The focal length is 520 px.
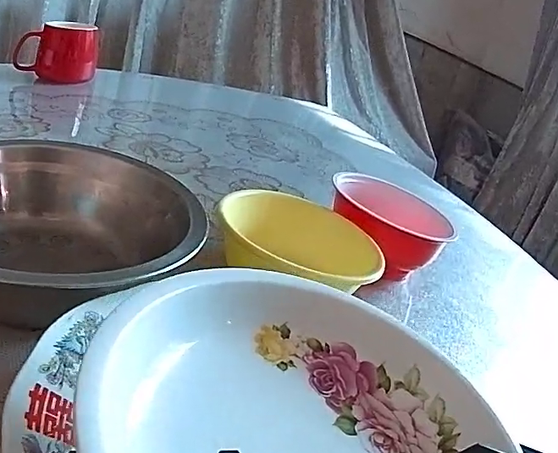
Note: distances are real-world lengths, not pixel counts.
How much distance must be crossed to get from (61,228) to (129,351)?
0.198 metres

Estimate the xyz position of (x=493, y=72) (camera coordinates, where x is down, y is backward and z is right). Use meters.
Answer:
(-0.916, -2.742, 1.261)

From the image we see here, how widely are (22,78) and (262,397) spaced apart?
0.672m

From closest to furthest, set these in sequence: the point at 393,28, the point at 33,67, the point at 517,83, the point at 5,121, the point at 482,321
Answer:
the point at 482,321 < the point at 5,121 < the point at 33,67 < the point at 393,28 < the point at 517,83

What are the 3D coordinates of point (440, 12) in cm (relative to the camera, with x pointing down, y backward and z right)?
(-113.7, -249.3, 89.2)

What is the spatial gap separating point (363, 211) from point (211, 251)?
0.385 feet

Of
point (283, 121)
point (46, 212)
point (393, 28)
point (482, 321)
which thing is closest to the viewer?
point (46, 212)

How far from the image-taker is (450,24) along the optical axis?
254.5cm

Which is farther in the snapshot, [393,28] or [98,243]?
[393,28]

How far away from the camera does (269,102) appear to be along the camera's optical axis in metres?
0.912

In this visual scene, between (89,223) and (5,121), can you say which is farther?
(5,121)

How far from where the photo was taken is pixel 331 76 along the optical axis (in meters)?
1.919

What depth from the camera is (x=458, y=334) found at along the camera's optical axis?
384mm

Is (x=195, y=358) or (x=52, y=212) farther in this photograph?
(x=52, y=212)

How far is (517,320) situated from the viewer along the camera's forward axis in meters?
0.456

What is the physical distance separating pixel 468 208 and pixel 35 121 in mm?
588

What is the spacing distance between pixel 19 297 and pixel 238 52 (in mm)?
1779

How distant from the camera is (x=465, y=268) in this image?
1.682 ft

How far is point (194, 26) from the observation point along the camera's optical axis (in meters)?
1.800

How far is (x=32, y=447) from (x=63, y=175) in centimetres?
21.0

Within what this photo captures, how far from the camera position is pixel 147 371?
138 millimetres

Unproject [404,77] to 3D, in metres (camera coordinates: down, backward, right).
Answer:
(-0.622, -2.061, 0.536)

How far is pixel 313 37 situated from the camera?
71.75 inches
